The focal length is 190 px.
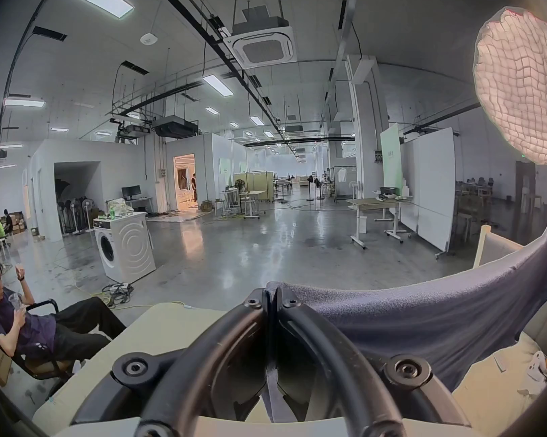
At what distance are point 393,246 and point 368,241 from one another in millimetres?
467

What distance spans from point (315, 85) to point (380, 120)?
2747 mm

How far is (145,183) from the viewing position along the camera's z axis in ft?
20.377

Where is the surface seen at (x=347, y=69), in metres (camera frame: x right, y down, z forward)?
(2.401, -4.694, 4.567)

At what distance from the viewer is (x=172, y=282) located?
6.948ft

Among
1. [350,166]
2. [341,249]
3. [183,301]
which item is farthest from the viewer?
[350,166]

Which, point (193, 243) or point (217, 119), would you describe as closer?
point (193, 243)

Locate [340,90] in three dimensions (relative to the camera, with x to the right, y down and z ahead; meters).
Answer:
(2.359, -4.432, 5.419)

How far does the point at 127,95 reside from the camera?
4488 mm

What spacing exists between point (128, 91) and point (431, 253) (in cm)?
913.4

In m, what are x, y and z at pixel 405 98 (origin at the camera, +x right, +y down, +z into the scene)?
(4.938, -4.331, 5.042)

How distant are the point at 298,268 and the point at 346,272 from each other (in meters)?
0.619

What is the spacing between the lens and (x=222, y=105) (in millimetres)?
6356

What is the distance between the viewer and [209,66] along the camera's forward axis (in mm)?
3700

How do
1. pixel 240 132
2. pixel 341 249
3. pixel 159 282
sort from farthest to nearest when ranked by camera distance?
1. pixel 240 132
2. pixel 341 249
3. pixel 159 282

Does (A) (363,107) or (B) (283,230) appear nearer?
(B) (283,230)

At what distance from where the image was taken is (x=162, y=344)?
2.201 ft

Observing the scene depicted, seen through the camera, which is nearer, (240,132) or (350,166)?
(350,166)

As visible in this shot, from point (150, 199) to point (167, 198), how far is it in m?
0.724

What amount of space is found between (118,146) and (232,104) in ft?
15.012

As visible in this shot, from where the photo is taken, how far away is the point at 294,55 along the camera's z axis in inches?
95.77

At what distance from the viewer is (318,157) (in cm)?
670.1

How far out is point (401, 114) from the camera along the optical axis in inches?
210.46
